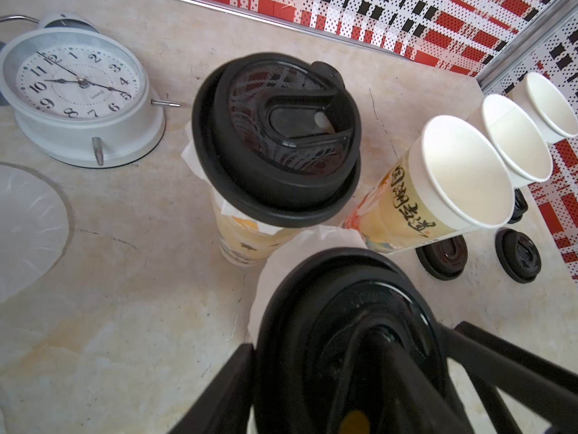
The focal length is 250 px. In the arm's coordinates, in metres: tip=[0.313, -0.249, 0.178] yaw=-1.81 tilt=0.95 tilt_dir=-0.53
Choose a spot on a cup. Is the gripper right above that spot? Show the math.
Cup: pixel (451, 208)
Where the gripper would land: (317, 356)
Error right in the picture ≈ 0.095 m
Error up in the picture ≈ 0.077 m
Picture right, in the arm's axes = (cos(yaw), sin(yaw)) = (cos(-1.81), sin(-1.81)) = (-0.237, -0.972)
Picture up, in the arm's axes = (-sin(yaw), cos(yaw)) = (0.972, -0.237)
Move = error right · picture right + error up · picture up = 0.095 · (-0.237, -0.972) + 0.077 · (0.972, -0.237) = (0.052, -0.111) m
Target = tip + move = (0.313, -0.249) + (0.052, -0.111) = (0.365, -0.360) m
Length of the move = √(0.052² + (-0.111)²) = 0.123 m
Lined up (within 0.02 m)? 0.123 ≥ 0.02, so no
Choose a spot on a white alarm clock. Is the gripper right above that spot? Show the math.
White alarm clock: pixel (71, 81)
Where the gripper would land: (317, 356)
Error right in the picture ≈ -0.186 m
Error up in the picture ≈ 0.200 m
Picture right, in the arm's axes = (cos(yaw), sin(yaw)) = (cos(-1.81), sin(-1.81)) = (-0.237, -0.972)
Picture up, in the arm's axes = (-sin(yaw), cos(yaw)) = (0.972, -0.237)
Move = error right · picture right + error up · picture up = -0.186 · (-0.237, -0.972) + 0.200 · (0.972, -0.237) = (0.238, 0.133) m
Target = tip + move = (0.313, -0.249) + (0.238, 0.133) = (0.551, -0.116) m
Length of the move = √(0.238² + 0.133²) = 0.273 m
Lined up (within 0.02 m)? 0.273 ≥ 0.02, so no
